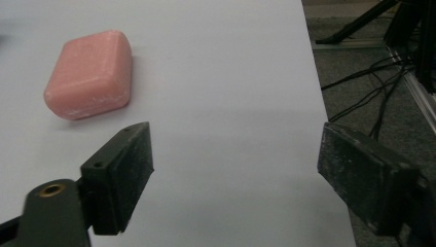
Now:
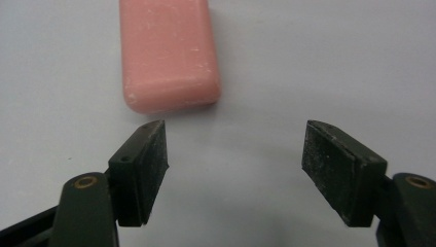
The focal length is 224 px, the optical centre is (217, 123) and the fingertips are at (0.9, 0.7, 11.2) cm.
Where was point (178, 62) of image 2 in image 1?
[89, 70]
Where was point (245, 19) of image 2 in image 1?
[158, 57]
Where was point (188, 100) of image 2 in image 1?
[95, 97]
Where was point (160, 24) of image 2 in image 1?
[84, 53]
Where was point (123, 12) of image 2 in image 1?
[62, 51]
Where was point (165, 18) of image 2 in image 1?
[88, 50]
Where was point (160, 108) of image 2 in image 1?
[74, 107]
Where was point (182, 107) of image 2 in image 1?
[93, 106]
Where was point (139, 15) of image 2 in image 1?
[71, 51]
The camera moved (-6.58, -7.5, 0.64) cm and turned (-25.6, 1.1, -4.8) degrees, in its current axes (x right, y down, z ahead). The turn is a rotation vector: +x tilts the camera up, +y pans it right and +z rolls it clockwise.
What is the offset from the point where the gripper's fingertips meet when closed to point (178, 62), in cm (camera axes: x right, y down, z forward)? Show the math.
Same point in image 1: (89, 70)
Lens distortion: small
With the camera's turn undone = (89, 70) rotated by (25.6, -1.1, 4.8) degrees = (59, -75)
Shift in y = -75 - 62 = -137 px
Pixels from centre = -75 - 123 = -198 px
Depth = (focal length * move down - pixels from centre * move ahead) / shift = (224 * (-7.5) - (-198) * 0.64) / (-137) = (-1680 - (-126.72)) / (-137) = -1553.28 / (-137) = 11.3 cm
Right of the camera = (x - centre x) * depth / focal length = (178 - 217) * 11.3 / 224 = -2.0 cm
Down from the camera = (y - centre y) * depth / focal length = (62 - 123) * 11.3 / 224 = -3.1 cm
From the fingertips = (right, down, depth) - fingertips = (-2.0, -3.1, 11.3) - (0.9, 0.7, 11.2) = (-2.9, -3.8, 0.1) cm
Between the fingers? no
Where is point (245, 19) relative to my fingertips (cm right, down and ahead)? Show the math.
Same point in image 1: (158, 57)
Lens distortion: small
With the camera's turn undone = (158, 57) rotated by (25.6, -1.1, 4.8) degrees = (147, -87)
Shift in y = -87 - 19 = -106 px
Pixels from centre = -87 - 123 = -210 px
Depth = (focal length * move down - pixels from centre * move ahead) / shift = (224 * (-7.5) - (-210) * 0.64) / (-106) = (-1680 - (-134.4)) / (-106) = -1545.6 / (-106) = 14.6 cm
Right of the camera = (x - centre x) * depth / focal length = (245 - 217) * 14.6 / 224 = 1.8 cm
Down from the camera = (y - centre y) * depth / focal length = (19 - 123) * 14.6 / 224 = -6.8 cm
From the fingertips = (right, down, depth) - fingertips = (1.8, -6.8, 14.6) - (0.9, 0.7, 11.2) = (0.9, -7.5, 3.4) cm
Between the fingers? no
